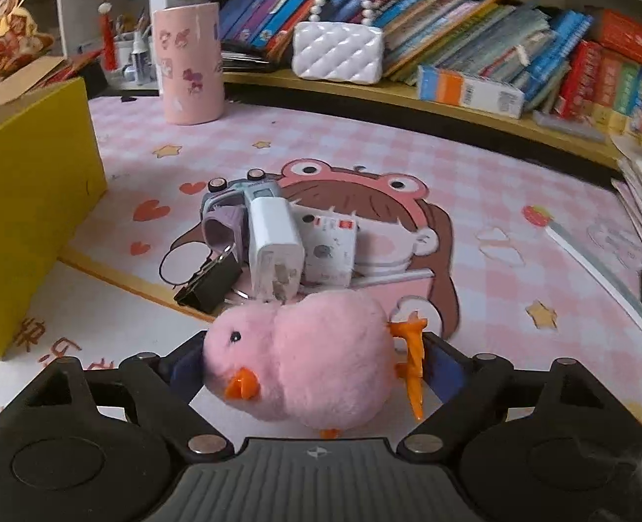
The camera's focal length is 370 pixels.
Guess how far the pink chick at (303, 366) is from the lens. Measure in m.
Roughly 0.108 metres
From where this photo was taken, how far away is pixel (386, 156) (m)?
Roughly 0.395 metres
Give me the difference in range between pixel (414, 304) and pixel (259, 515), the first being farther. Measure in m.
Roughly 0.191 metres
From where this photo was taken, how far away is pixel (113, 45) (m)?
Roughly 0.537 metres
